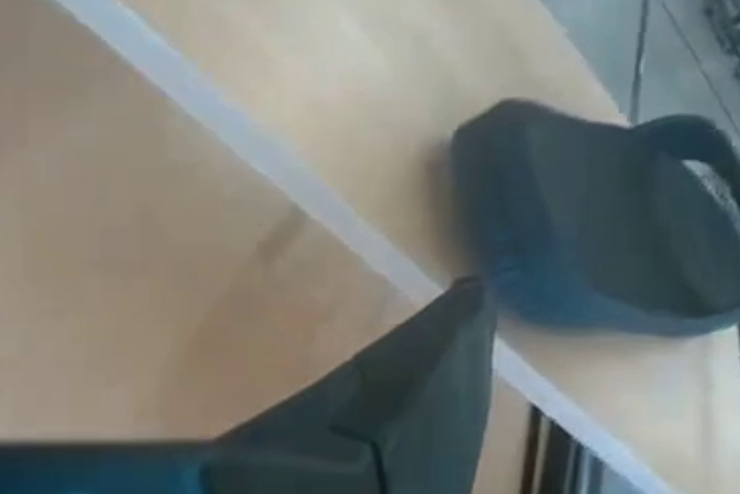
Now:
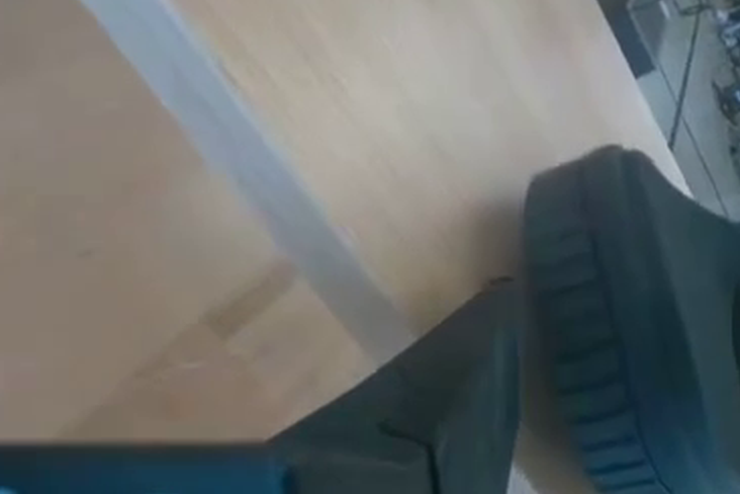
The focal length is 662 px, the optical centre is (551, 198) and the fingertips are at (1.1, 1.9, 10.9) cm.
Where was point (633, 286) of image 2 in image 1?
[526, 219]
